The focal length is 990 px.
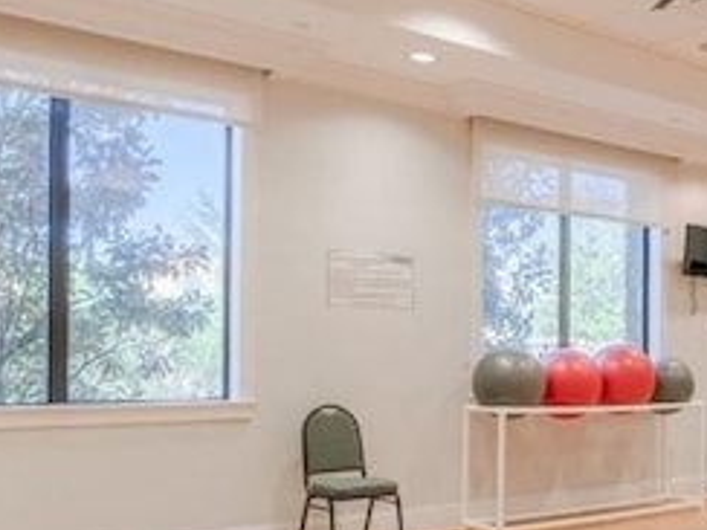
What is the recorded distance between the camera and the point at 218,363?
629 centimetres

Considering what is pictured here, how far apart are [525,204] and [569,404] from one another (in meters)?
1.57

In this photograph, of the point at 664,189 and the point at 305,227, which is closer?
the point at 305,227

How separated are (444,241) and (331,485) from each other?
198 centimetres

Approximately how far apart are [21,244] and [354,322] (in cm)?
201

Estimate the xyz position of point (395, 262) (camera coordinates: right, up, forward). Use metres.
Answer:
(0.30, 0.01, 6.77)

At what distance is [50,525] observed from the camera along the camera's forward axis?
5.58 metres

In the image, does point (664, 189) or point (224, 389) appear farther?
point (664, 189)

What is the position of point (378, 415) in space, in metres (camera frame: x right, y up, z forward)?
(0.18, -1.01, 6.62)

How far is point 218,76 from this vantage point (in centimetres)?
625

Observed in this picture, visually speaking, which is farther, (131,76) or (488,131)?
(488,131)

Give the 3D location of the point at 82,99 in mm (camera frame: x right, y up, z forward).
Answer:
(-1439, 887, 5896)

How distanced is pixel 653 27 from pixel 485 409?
2767 millimetres

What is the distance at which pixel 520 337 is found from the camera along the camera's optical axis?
24.3ft

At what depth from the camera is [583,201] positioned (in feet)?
25.0

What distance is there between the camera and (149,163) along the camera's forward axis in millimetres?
6191

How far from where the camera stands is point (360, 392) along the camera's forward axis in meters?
6.57

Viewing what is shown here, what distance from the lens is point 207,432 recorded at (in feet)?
19.8

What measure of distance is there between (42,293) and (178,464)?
1.20 meters

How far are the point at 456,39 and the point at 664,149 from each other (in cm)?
279

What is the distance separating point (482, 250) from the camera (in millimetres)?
7166
